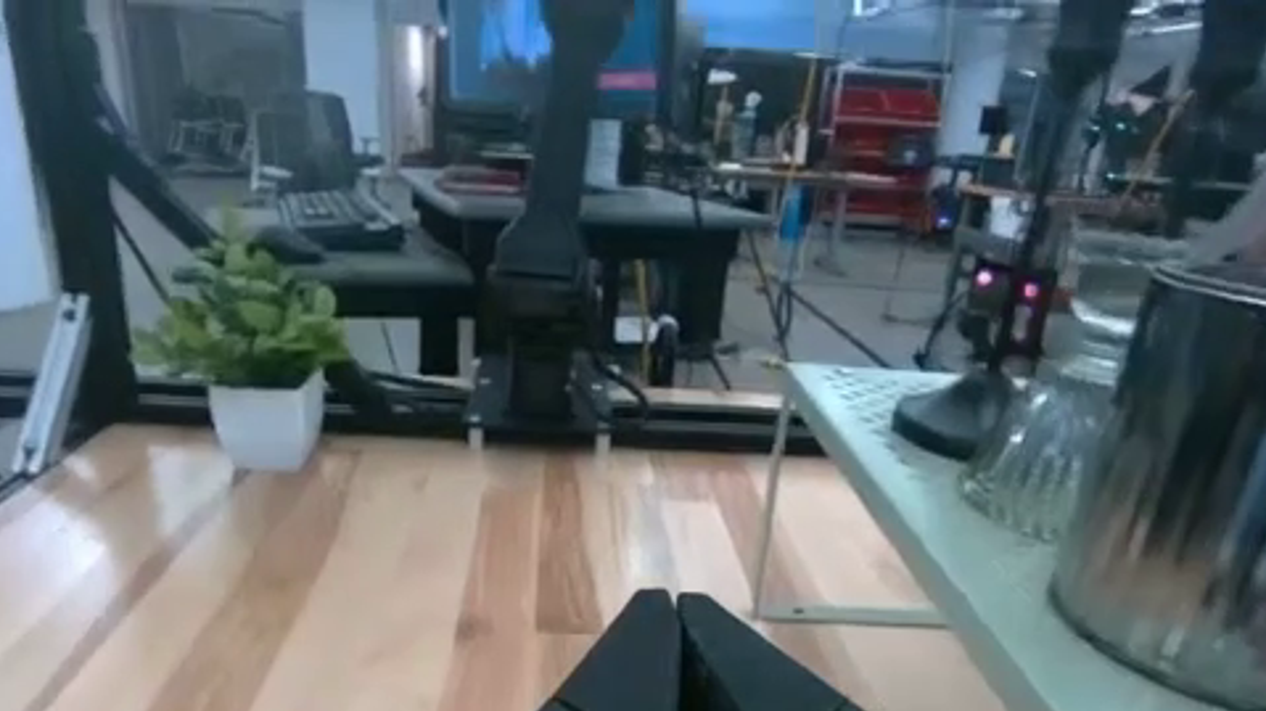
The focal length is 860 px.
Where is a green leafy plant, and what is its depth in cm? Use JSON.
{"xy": [249, 331], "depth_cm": 58.1}
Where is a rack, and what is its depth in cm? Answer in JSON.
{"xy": [889, 101], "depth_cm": 387.8}
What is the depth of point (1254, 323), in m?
0.174
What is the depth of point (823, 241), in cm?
404.8
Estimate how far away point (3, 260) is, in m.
3.345
